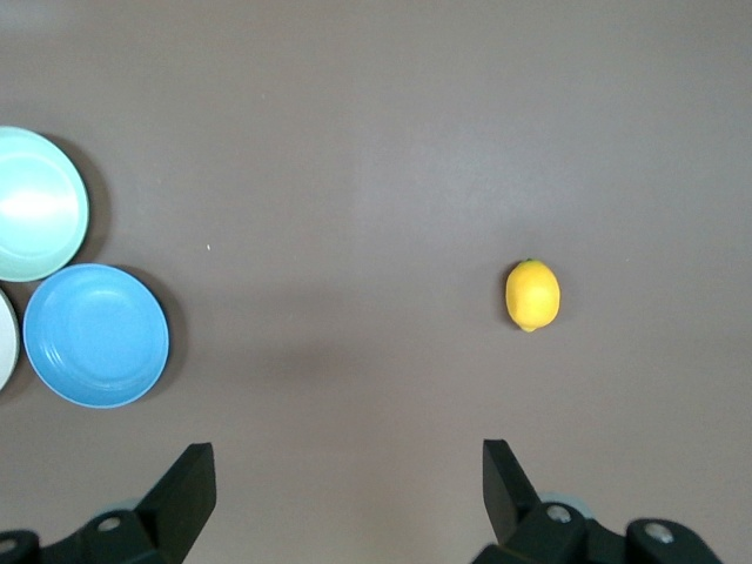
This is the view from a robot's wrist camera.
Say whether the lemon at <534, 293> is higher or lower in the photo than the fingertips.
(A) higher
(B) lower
A

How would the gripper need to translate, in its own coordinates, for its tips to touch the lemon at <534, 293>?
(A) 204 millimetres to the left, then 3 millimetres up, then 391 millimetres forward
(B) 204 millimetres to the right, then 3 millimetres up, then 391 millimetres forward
B

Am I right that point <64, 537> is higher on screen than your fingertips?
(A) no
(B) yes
A

